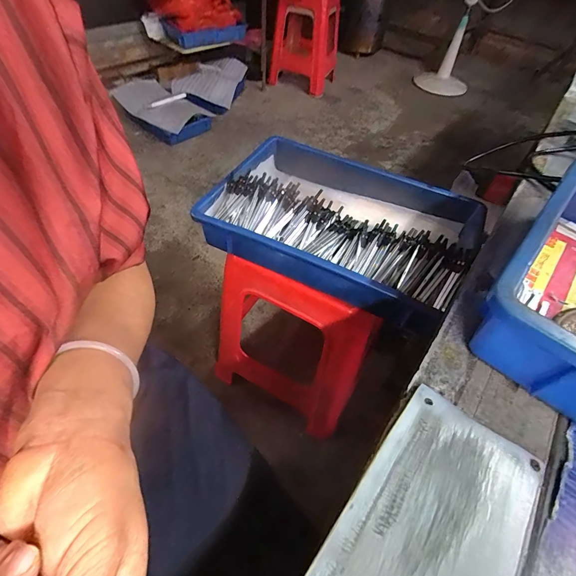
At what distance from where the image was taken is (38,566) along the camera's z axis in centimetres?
13.9

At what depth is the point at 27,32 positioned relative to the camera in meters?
0.166

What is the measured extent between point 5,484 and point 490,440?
0.290 meters

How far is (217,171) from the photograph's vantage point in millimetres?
1529

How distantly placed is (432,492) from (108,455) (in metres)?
0.194

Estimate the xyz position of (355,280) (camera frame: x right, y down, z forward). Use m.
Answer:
(0.093, -0.010, 0.457)

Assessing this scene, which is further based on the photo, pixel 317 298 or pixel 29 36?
pixel 317 298

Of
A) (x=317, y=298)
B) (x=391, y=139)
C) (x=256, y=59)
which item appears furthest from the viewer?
(x=256, y=59)

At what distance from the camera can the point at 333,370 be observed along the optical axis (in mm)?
635

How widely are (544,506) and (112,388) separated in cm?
28.8

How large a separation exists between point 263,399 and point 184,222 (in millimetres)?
727

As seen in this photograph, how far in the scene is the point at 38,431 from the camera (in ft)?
0.597

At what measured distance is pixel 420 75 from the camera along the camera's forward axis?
1944 mm

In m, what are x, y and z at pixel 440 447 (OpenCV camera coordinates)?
(0.105, 0.110, 0.229)

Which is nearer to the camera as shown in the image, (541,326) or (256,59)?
(541,326)

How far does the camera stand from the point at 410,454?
0.226 meters

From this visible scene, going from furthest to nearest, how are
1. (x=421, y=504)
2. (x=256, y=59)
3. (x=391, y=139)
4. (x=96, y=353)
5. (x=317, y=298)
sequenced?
(x=256, y=59), (x=391, y=139), (x=317, y=298), (x=96, y=353), (x=421, y=504)

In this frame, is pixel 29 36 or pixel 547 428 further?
pixel 547 428

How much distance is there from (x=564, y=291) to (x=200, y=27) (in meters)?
1.944

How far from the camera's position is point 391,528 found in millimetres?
199

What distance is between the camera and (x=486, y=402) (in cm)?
26.0

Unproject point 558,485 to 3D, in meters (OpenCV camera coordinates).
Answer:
(0.183, 0.134, 0.226)
